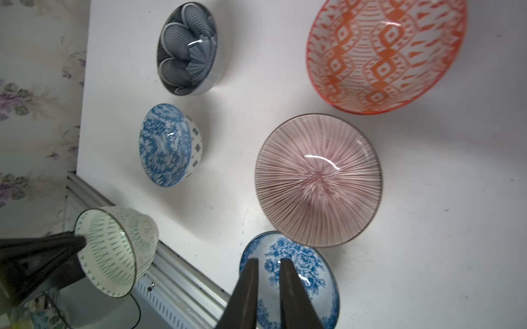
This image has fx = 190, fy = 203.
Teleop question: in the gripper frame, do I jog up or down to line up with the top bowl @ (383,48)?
up

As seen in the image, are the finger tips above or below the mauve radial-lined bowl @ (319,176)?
Below.

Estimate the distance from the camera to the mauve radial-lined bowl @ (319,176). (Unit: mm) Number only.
221

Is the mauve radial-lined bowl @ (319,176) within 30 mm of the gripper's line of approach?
No.

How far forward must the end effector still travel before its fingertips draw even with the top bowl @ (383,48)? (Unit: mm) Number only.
162

